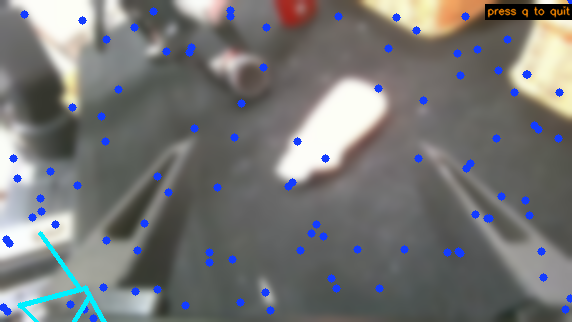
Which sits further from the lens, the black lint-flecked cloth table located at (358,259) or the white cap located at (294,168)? white cap
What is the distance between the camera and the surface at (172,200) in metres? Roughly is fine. 0.10
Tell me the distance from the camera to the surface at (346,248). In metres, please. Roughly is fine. 0.23
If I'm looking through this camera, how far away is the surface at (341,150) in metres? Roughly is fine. 0.26
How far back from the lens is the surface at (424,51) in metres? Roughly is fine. 0.31
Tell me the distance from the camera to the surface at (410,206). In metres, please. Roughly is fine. 0.23
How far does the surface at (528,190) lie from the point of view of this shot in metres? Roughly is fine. 0.21
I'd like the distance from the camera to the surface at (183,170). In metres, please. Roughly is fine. 0.11
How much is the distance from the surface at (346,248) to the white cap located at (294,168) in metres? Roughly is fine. 0.08
